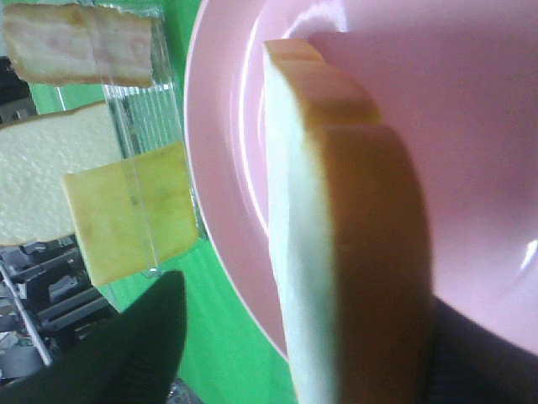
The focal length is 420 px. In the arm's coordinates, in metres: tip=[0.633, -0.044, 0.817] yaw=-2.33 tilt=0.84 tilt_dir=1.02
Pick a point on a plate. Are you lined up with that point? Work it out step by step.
Plate: pixel (447, 67)
Going straight down, the gripper lands at: (404, 206)
Error right in the picture ≈ 0.004 m
Error up in the picture ≈ 0.054 m
Picture right, in the arm's axes = (cos(yaw), sin(yaw)) = (cos(-2.33), sin(-2.33)) = (-0.688, -0.725)
Picture up, in the arm's axes = (-sin(yaw), cos(yaw)) = (0.725, -0.688)
Move = error right × picture right + error up × picture up = 0.004 × (-0.688, -0.725) + 0.054 × (0.725, -0.688) = (0.036, -0.040) m
New position = tip + move = (0.633, -0.044) + (0.036, -0.040) = (0.669, -0.084) m
Length of the move = √(0.036² + (-0.040)²) = 0.054 m
Lined up (within 0.02 m)? 0.054 ≥ 0.02, so no
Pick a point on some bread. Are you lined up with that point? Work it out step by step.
Bread: pixel (68, 44)
Going straight down, the gripper lands at: (404, 206)
Error right in the picture ≈ -0.178 m
Error up in the picture ≈ 0.039 m
Picture right, in the arm's axes = (cos(yaw), sin(yaw)) = (cos(-2.33), sin(-2.33)) = (-0.688, -0.725)
Picture up, in the arm's axes = (-sin(yaw), cos(yaw)) = (0.725, -0.688)
Move = error right × picture right + error up × picture up = -0.178 × (-0.688, -0.725) + 0.039 × (0.725, -0.688) = (0.151, 0.102) m
New position = tip + move = (0.633, -0.044) + (0.151, 0.102) = (0.784, 0.058) m
Length of the move = √(0.151² + 0.102²) = 0.182 m
Lined up (within 0.02 m)? 0.182 ≥ 0.02, so no
